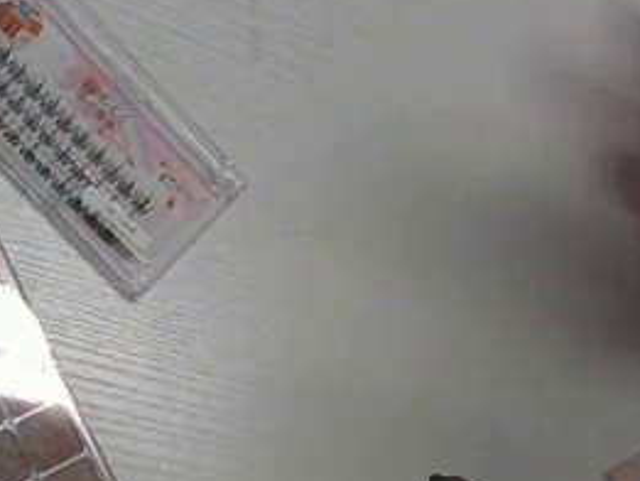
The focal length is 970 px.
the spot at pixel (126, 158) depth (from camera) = 365 mm.
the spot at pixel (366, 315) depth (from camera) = 401 mm.
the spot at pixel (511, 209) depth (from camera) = 454 mm.
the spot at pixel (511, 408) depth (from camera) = 426 mm.
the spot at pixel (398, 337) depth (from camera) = 406 mm.
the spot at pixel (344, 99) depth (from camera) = 422 mm.
